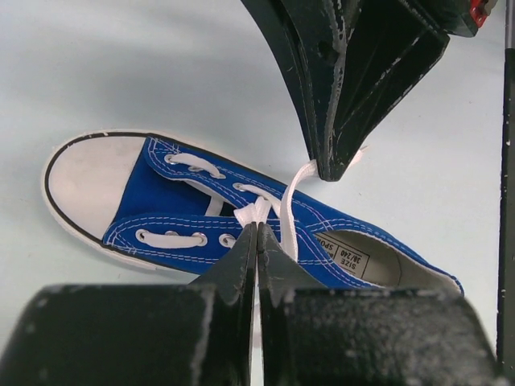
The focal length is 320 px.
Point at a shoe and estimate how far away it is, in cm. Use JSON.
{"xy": [156, 201], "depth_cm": 18.5}
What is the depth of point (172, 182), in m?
0.192
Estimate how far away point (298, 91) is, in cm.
13.2
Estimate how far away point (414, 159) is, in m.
0.270
